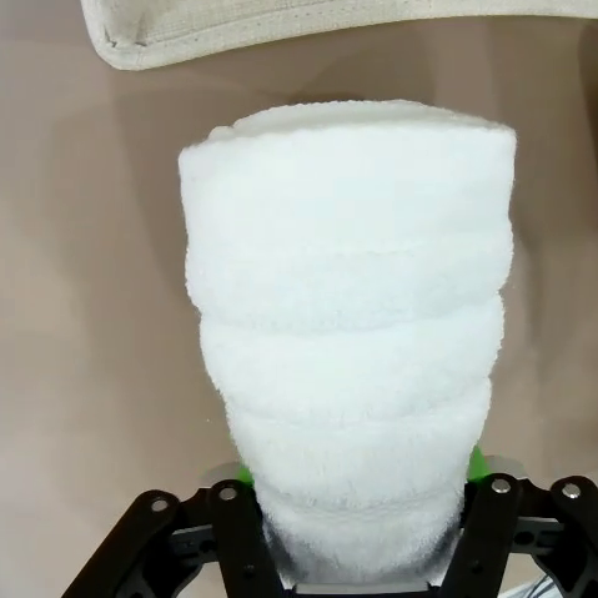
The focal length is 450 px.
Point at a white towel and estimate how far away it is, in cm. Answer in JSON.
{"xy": [348, 325], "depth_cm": 7.6}
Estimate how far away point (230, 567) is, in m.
0.079
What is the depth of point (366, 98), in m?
0.146
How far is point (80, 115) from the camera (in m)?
0.127
